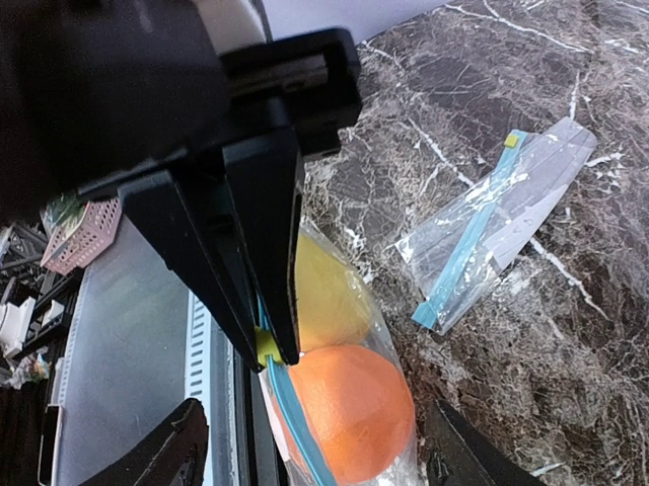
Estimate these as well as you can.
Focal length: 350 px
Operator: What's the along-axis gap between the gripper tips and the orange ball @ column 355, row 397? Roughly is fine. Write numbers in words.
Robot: Four centimetres.
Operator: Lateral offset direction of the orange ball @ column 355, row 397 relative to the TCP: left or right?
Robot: Right.
